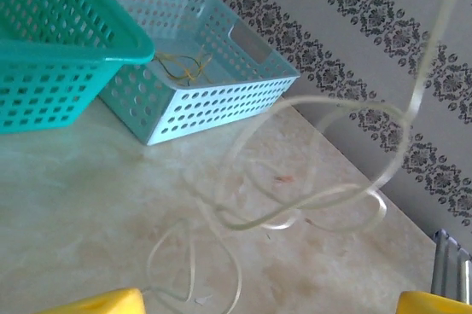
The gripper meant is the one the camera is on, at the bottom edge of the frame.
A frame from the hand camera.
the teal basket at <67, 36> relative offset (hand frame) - left 7 inches / up 2 inches / forward 10 inches
